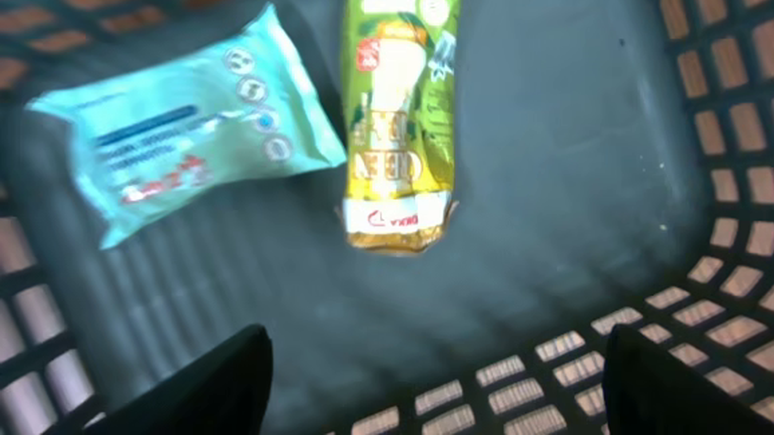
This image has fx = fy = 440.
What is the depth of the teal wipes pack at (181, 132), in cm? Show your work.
Physical size ≈ 12.7 cm
Endpoints: (73, 176), (310, 82)
Apparent size = √((310 − 73)² + (176 − 82)²) = 255 px
Distance from the camera = focal length × physical size / apparent size = 440 × 12.7 / 255 = 21.9 cm
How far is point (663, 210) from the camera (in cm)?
27.7
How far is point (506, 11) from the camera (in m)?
0.257
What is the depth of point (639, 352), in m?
0.078
